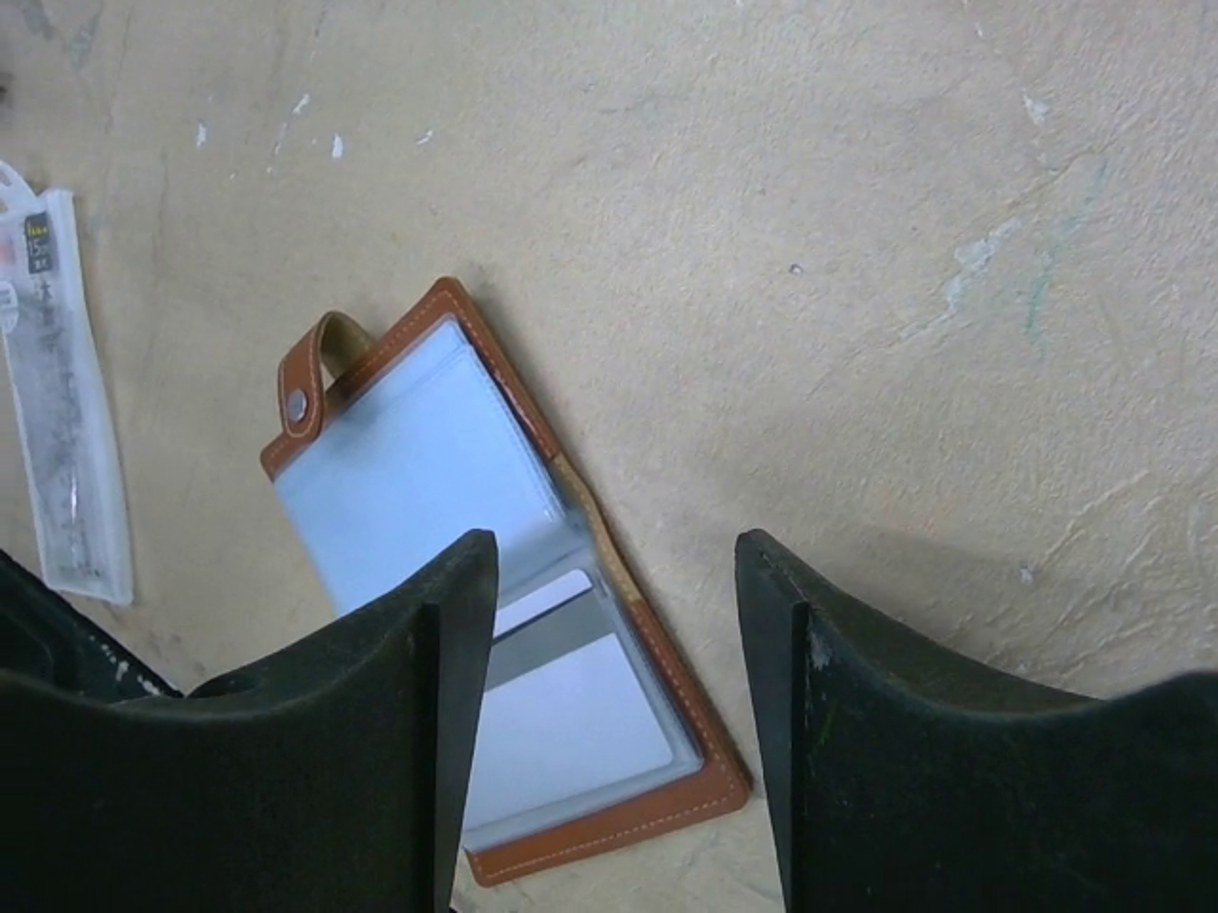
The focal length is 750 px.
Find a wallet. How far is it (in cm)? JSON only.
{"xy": [602, 752], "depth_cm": 19.8}
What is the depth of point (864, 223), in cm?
15.7
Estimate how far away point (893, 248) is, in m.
0.155
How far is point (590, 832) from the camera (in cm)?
20.6
